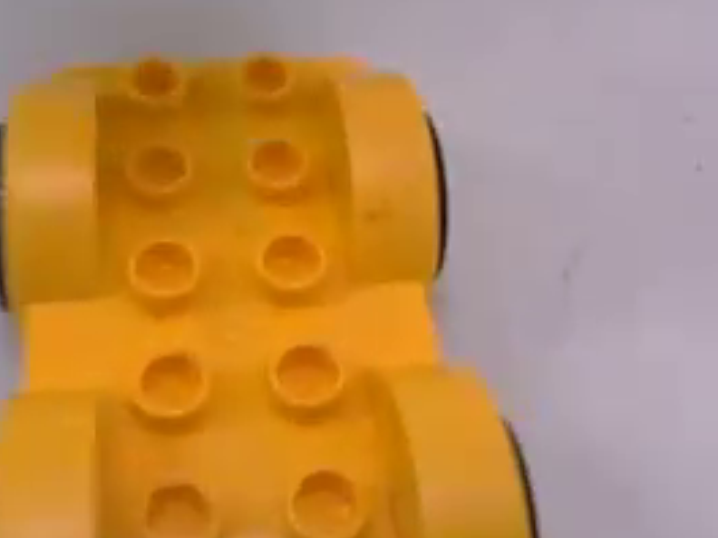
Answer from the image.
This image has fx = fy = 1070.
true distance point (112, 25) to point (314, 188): 6.9 centimeters.
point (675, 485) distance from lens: 15.4 centimeters.
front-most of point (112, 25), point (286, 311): Point (286, 311).
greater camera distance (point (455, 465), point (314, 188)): Point (314, 188).
